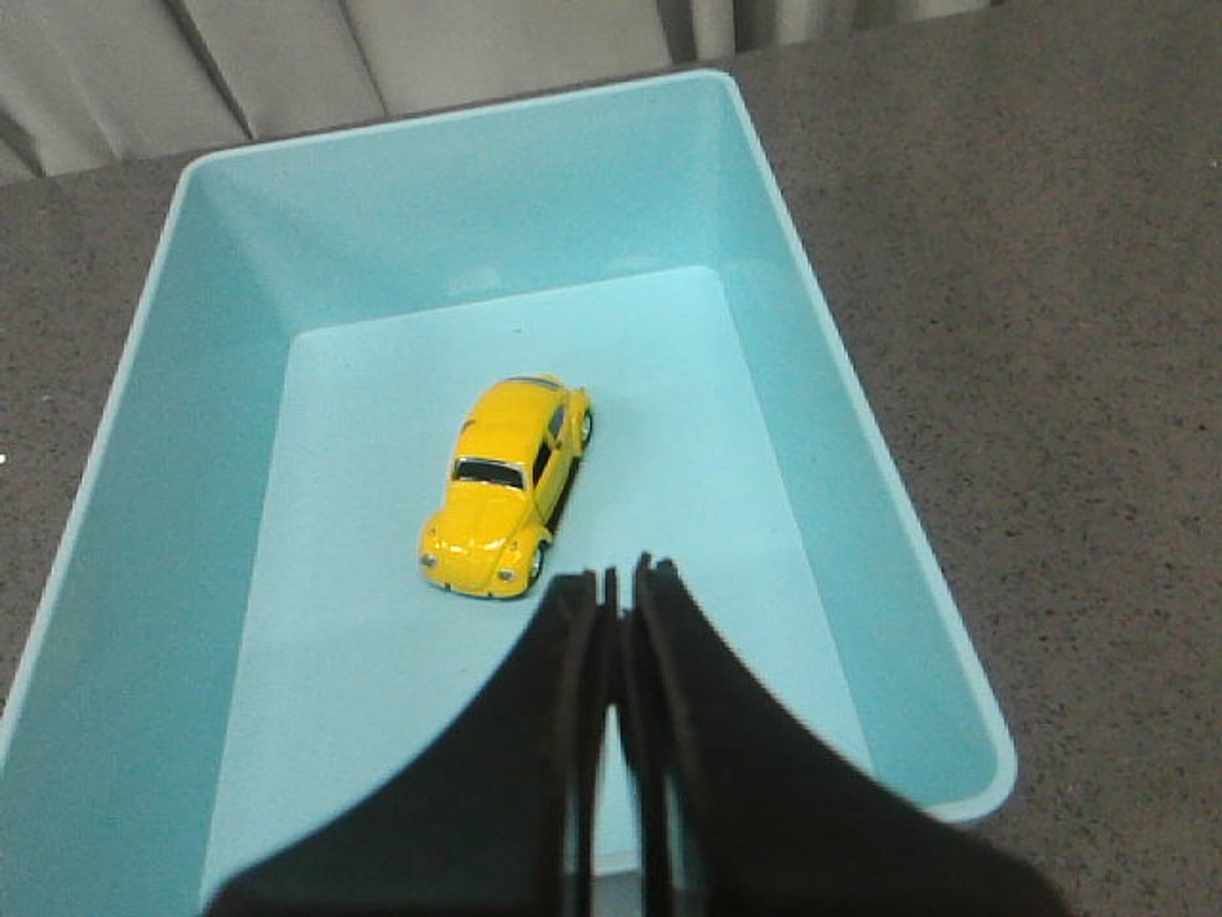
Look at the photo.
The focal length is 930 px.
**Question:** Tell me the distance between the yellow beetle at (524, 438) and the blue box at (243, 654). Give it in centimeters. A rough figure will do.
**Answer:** 13

